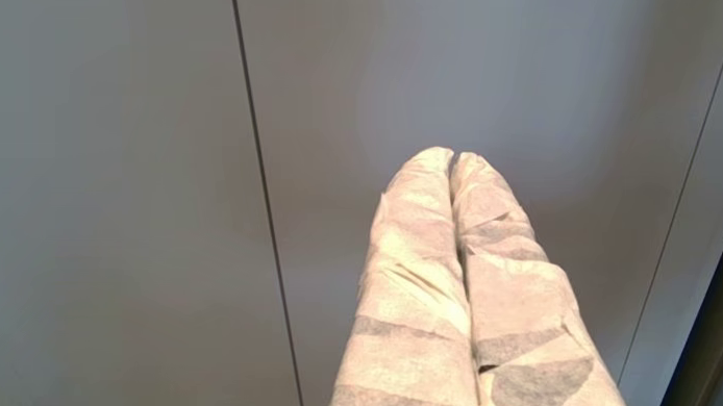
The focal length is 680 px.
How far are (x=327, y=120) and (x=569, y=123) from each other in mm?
252

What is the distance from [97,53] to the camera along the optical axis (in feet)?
2.315

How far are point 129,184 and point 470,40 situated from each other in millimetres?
434

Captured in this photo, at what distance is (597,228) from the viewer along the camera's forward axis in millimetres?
784

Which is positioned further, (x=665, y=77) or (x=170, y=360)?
(x=170, y=360)

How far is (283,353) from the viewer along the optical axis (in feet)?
3.302

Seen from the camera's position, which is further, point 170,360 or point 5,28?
point 170,360

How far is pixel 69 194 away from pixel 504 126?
522mm

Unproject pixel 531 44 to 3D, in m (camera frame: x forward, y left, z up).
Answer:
(0.647, -0.163, 0.152)

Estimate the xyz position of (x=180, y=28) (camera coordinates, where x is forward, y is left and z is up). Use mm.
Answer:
(677, 176, 171)

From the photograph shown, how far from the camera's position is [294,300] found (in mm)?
926

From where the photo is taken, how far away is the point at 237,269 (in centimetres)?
89.6

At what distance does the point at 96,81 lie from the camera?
0.727 meters

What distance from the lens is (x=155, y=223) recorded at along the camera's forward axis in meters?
0.855

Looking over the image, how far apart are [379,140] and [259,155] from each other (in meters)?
0.137

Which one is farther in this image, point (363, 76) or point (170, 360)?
point (170, 360)

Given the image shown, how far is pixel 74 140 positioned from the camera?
78.0 cm
